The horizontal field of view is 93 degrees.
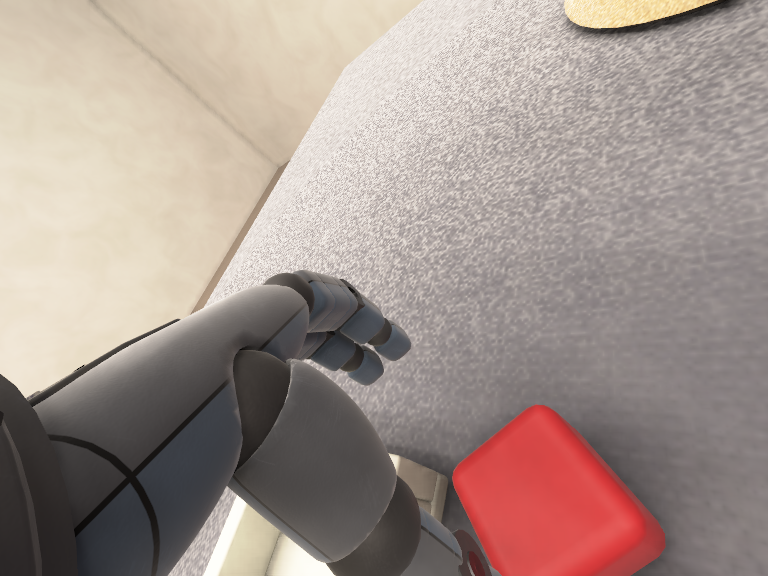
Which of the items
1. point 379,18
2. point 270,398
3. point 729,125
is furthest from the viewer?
point 379,18

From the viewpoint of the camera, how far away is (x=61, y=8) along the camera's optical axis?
3.271 m

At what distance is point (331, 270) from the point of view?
0.432 metres

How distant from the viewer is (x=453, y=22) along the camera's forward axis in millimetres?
640

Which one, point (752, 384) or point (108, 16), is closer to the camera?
point (752, 384)

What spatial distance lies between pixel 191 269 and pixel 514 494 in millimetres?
4155

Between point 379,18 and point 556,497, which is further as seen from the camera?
point 379,18

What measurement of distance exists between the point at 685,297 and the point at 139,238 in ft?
13.544

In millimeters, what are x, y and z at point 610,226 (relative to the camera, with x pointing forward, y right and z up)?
(222, 138, 38)

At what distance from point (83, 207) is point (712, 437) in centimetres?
416.8

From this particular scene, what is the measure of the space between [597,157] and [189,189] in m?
4.328

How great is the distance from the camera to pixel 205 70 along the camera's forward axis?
3.747m

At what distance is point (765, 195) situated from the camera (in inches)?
6.94

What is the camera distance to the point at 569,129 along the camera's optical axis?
0.293m

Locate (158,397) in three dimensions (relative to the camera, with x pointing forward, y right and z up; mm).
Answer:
(52, -32, -16)

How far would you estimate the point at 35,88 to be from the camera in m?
3.057

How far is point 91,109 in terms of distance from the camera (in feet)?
10.902

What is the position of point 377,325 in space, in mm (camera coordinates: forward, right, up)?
(162, -3, -17)

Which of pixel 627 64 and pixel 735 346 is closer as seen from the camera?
pixel 735 346

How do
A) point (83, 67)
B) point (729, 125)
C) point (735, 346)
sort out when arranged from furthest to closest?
point (83, 67) → point (729, 125) → point (735, 346)

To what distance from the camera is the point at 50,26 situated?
3193mm

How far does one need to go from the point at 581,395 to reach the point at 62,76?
462.9cm

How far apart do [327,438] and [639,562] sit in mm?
131
